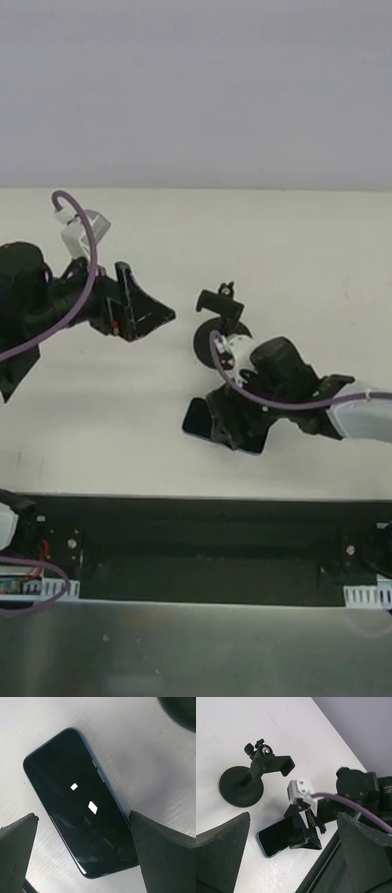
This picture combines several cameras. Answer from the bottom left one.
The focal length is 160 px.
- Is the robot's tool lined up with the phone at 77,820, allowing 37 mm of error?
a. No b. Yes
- b. Yes
